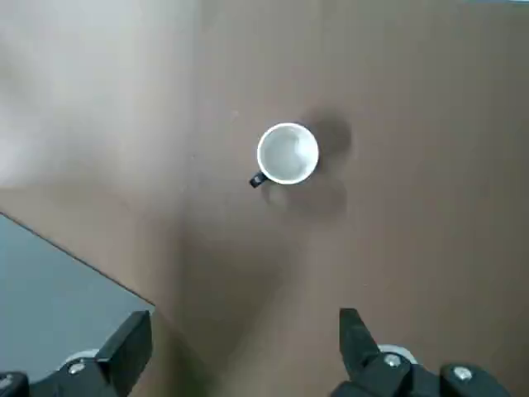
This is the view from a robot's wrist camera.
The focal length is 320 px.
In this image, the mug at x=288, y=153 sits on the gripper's right.
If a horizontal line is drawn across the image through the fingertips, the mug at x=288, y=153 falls above it.
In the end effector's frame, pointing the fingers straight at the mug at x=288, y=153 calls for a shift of 4.7 centimetres right and 8.9 centimetres up.
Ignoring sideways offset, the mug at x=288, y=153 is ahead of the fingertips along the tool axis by 43.6 centimetres.
